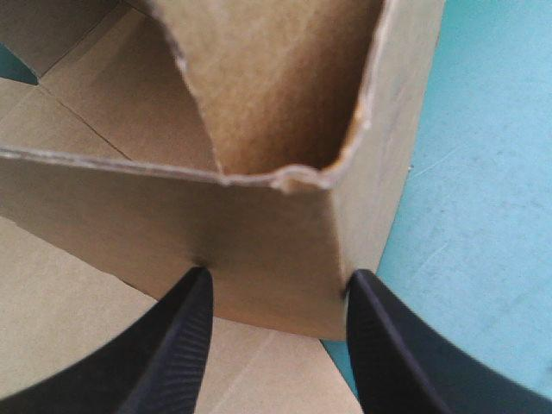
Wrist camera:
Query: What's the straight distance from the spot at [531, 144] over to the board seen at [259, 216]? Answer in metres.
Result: 0.222 m
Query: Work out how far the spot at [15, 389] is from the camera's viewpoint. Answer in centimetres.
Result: 25.3 cm
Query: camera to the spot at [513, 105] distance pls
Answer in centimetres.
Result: 25.4 cm
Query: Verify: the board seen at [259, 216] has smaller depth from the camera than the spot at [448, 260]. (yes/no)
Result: yes
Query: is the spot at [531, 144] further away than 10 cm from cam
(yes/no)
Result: yes
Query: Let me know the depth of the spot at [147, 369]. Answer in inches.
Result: 2.8 in
